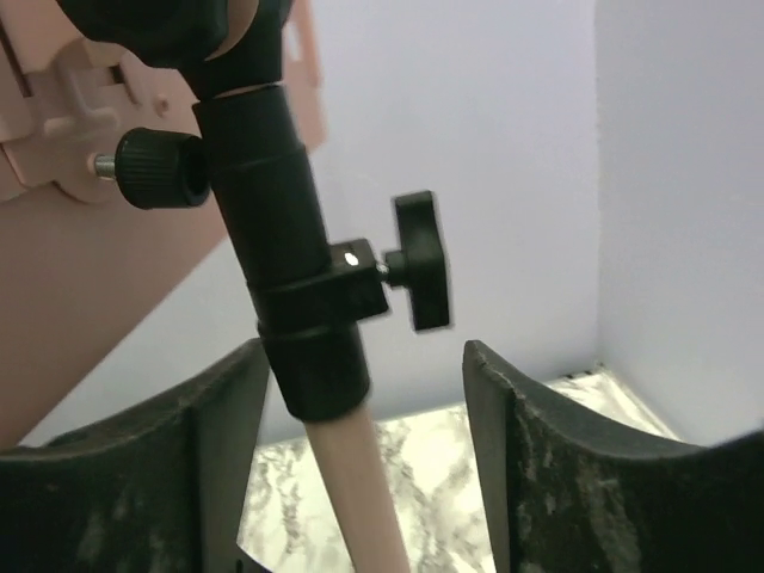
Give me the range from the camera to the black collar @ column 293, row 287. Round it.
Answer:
0.11 m
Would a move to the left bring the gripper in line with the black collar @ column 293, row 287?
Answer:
yep
